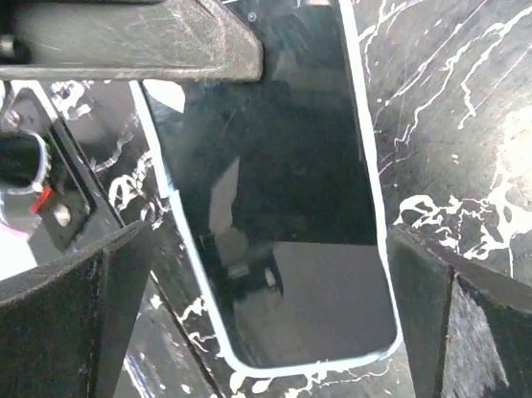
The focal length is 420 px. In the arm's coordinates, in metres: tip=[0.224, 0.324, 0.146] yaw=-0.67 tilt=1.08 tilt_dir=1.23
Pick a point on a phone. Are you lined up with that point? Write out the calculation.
Phone: at (263, 144)
Going straight down, the gripper lands at: (276, 231)
Offset right in the picture ~ 0.003 m
Offset up in the picture ~ 0.030 m
Picture right, in the arm's axes = (cos(yaw), sin(yaw)) = (cos(-0.67), sin(-0.67)) = (0.784, -0.621)
Picture up, in the arm's axes = (-sin(yaw), cos(yaw)) = (0.621, 0.784)
Move = offset right * picture right + offset up * picture up = 0.003 * (0.784, -0.621) + 0.030 * (0.621, 0.784) = (0.021, 0.022) m
Target = tip + move = (0.224, 0.324) + (0.021, 0.022) = (0.245, 0.346) m
Distance to move = sqrt(0.021**2 + 0.022**2) = 0.030 m
Lined up (within 0.02 m)? 0.030 >= 0.02, so no
